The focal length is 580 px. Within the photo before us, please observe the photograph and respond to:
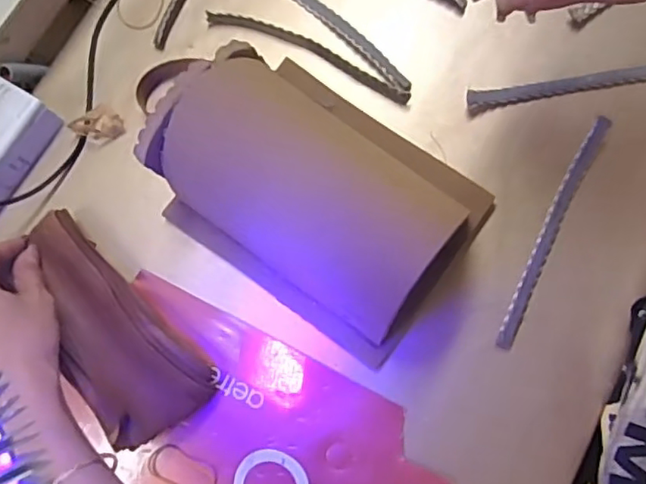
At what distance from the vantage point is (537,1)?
0.325 meters

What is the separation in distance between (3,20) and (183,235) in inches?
9.04

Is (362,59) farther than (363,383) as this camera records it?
Yes

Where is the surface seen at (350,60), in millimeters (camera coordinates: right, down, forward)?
(23, -154, 494)

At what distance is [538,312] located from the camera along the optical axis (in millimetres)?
436

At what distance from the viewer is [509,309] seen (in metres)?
0.434

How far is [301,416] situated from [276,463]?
38 millimetres

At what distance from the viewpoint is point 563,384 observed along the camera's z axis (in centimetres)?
42.2

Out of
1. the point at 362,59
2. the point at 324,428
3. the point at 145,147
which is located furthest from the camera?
the point at 362,59

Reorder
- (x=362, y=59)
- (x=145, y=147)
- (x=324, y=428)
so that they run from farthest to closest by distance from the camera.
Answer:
(x=362, y=59) > (x=324, y=428) > (x=145, y=147)

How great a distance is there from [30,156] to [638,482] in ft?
1.580

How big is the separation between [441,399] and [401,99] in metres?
0.238

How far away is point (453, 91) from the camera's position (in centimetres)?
47.2

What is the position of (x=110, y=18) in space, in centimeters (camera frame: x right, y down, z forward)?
(-18.7, -19.8, 52.2)

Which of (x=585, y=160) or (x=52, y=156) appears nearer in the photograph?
(x=585, y=160)

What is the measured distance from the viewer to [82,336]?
41.9 centimetres

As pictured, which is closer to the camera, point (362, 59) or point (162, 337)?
point (162, 337)

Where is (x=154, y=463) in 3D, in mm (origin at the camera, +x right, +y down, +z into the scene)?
(-126, 165, 439)

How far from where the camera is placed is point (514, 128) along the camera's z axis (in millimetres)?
469

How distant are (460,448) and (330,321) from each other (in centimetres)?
13.1

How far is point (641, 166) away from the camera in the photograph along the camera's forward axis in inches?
18.23

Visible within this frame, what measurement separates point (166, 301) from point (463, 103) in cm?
28.5

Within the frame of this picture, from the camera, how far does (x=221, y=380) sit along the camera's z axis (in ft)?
1.470
